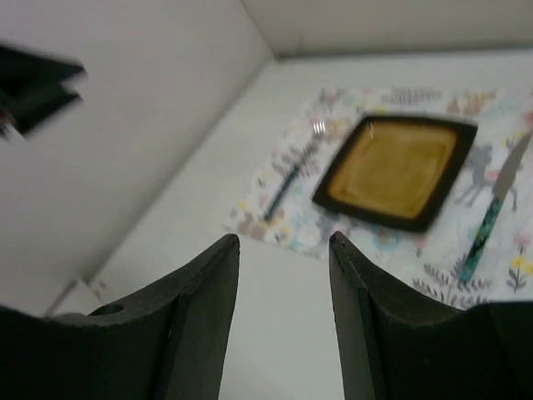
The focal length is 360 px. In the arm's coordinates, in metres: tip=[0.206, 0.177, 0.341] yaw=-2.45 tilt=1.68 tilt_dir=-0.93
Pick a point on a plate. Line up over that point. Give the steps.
Plate: pixel (391, 177)
Spot straight below the gripper: below the image
Error right in the image ≈ 0.021 m
Error up in the image ≈ 0.312 m
Image right, in the arm's axes = (cos(yaw), sin(yaw)) = (cos(-2.45), sin(-2.45)) = (-0.770, -0.638)
Image up, in the arm's axes = (-sin(yaw), cos(yaw)) = (0.638, -0.770)
Move = error right × image right + error up × image up = 0.021 × (-0.770, -0.638) + 0.312 × (0.638, -0.770) = (0.183, -0.254) m
New position = tip + move = (0.206, 0.177) + (0.183, -0.254) = (0.389, -0.077) m
Distance to move = √(0.183² + (-0.254)²) = 0.313 m
Lined up before the move (within 0.02 m)? 0.313 ≥ 0.02, so no
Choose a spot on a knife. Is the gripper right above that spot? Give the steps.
Knife: pixel (507, 175)
Spot straight below the gripper: below the image
Error right in the image ≈ 0.159 m
Error up in the image ≈ 0.250 m
Image right, in the arm's axes = (cos(yaw), sin(yaw)) = (cos(-2.45), sin(-2.45)) = (-0.770, -0.638)
Image up, in the arm's axes = (-sin(yaw), cos(yaw)) = (0.638, -0.770)
Move = error right × image right + error up × image up = 0.159 × (-0.770, -0.638) + 0.250 × (0.638, -0.770) = (0.037, -0.294) m
New position = tip + move = (0.206, 0.177) + (0.037, -0.294) = (0.243, -0.117) m
Distance to move = √(0.037² + (-0.294)²) = 0.296 m
Lined up (within 0.02 m)? 0.296 ≥ 0.02, so no
